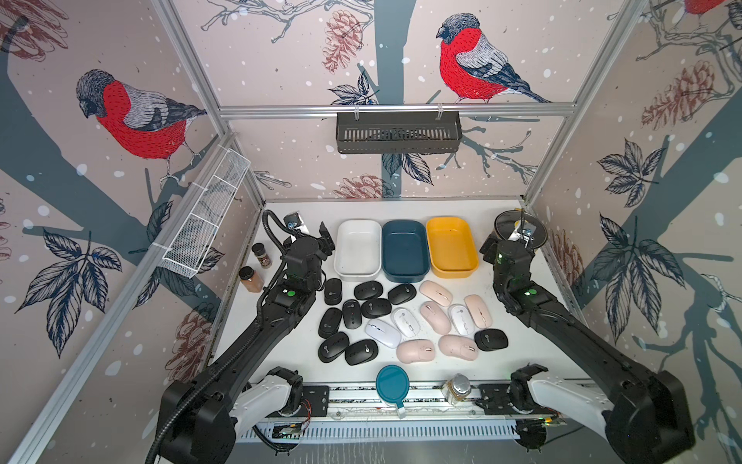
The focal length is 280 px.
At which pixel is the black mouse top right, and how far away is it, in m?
(404, 293), 0.925 m
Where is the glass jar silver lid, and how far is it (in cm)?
(459, 384), 67.4 cm
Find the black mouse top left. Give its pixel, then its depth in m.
(333, 286), 0.955 m
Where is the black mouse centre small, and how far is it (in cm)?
(353, 316), 87.2 cm
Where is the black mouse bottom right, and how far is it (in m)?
(364, 351), 0.807 m
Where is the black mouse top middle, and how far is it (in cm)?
(370, 289), 92.8 cm
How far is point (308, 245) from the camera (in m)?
0.59
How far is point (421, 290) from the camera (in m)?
0.95
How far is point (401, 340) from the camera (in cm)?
84.6
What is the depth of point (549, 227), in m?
1.12
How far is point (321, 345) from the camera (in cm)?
82.2
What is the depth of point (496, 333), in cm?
85.4
